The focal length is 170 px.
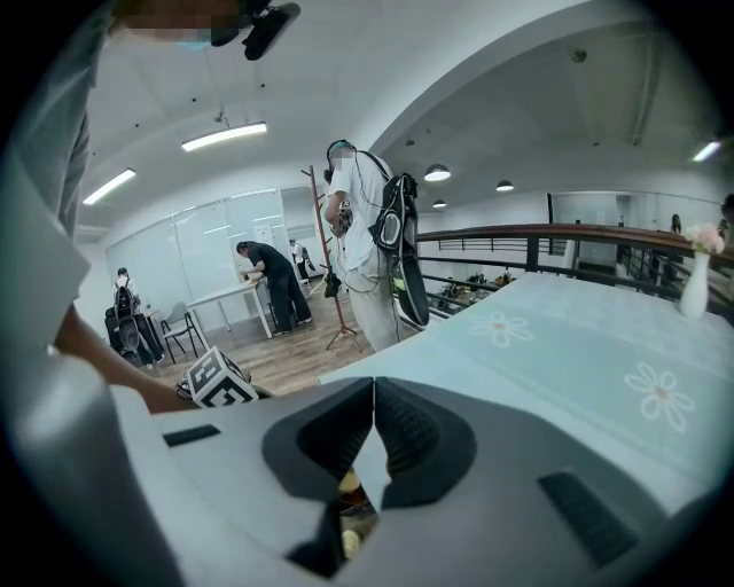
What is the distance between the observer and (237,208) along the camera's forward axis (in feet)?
8.349

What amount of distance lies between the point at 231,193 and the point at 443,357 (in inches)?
156.40

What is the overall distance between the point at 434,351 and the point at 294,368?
5.164 feet

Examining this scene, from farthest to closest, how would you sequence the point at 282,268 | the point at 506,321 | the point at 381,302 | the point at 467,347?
the point at 282,268 → the point at 381,302 → the point at 506,321 → the point at 467,347

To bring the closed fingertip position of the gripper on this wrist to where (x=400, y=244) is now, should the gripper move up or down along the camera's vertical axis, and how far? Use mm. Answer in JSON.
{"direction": "up", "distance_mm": 290}

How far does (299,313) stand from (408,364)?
97.36 inches

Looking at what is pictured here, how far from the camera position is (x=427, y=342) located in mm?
359

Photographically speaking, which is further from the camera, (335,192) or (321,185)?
(321,185)

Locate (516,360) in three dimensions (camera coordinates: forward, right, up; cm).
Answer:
(24.5, 25.3, -12.2)

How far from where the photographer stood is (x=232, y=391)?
0.538 ft

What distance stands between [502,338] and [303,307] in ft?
8.393

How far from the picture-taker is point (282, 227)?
118.97 inches

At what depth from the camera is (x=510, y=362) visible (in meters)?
0.244

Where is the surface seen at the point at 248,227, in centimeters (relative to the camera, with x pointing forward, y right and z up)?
(271.4, -234.2, 120.5)

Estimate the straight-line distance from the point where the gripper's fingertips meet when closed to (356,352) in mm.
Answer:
1610

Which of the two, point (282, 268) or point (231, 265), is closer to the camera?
point (282, 268)

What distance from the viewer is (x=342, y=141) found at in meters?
0.819

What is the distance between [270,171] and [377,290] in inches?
133.16

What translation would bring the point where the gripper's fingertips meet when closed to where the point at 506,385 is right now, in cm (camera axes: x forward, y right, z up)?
(9.9, 20.7, -8.9)

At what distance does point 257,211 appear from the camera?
273.1cm

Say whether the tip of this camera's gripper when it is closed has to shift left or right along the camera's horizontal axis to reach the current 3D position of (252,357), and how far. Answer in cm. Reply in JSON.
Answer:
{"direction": "left", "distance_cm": 141.4}

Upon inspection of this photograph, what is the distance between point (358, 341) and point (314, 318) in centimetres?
112.6

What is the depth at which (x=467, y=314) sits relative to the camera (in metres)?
0.438

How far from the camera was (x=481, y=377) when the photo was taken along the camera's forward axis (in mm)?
235

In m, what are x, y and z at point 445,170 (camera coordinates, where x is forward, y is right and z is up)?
(2.690, 1.323, 2.257)

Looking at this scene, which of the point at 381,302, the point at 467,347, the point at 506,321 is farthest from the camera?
the point at 381,302
